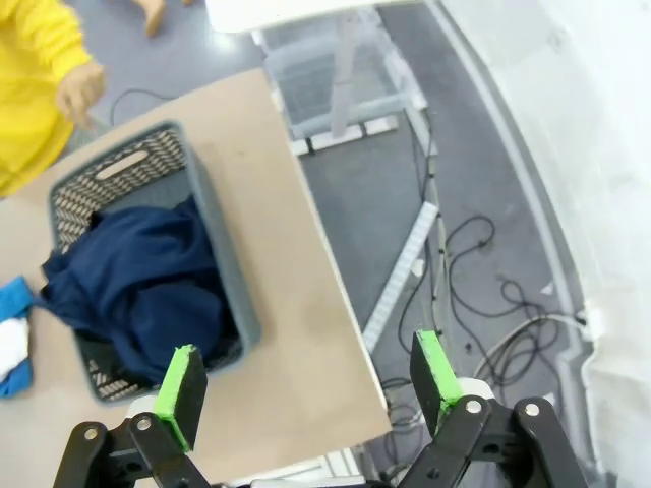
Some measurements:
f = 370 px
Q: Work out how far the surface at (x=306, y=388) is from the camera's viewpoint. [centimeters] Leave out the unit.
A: 48.6
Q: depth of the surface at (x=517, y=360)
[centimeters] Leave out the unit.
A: 132.3
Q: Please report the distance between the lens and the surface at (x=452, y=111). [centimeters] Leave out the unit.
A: 146.1
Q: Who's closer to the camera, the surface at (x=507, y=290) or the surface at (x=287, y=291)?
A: surface at (x=287, y=291)
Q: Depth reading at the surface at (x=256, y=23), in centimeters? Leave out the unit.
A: 56.5
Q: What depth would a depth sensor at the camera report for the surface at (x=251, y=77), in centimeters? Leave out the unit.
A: 54.6
